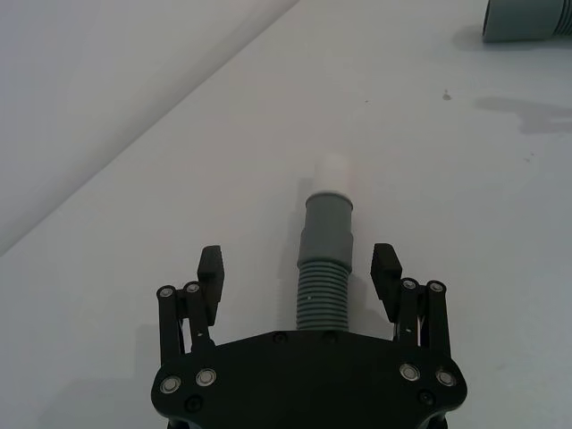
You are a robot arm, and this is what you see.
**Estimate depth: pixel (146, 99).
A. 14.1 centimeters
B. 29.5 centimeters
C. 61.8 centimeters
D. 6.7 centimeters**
B.

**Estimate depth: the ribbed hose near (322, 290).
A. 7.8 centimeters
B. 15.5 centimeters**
B.

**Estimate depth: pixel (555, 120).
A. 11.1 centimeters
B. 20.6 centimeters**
B.

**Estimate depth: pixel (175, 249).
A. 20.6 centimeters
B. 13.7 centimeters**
A.

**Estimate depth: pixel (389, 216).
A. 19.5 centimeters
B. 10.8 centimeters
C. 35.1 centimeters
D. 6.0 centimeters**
A.

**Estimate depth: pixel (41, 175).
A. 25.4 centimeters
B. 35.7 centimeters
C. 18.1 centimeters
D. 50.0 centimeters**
A.

